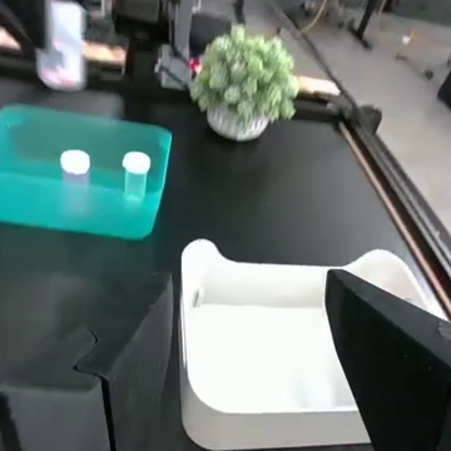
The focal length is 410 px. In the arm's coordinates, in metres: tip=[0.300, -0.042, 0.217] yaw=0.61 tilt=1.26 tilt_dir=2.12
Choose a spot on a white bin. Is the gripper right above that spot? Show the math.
White bin: pixel (264, 390)
Going straight down, the gripper lands: below the image
Gap right in the image ≈ 0.063 m
Gap up in the image ≈ 0.090 m
Image right, in the arm's axes = (cos(yaw), sin(yaw)) = (cos(0.61), sin(0.61)) = (0.820, 0.573)
Image up, in the arm's axes = (-sin(yaw), cos(yaw)) = (-0.573, 0.820)
Move = gap right * image right + gap up * image up = 0.063 * (0.820, 0.573) + 0.090 * (-0.573, 0.820) = (0.000, 0.110) m
New position = tip + move = (0.300, -0.042) + (0.000, 0.110) = (0.300, 0.068) m
Length of the move = sqrt(0.000^2 + 0.110^2) = 0.110 m
Lined up (within 0.02 m)? 0.110 >= 0.02, so no
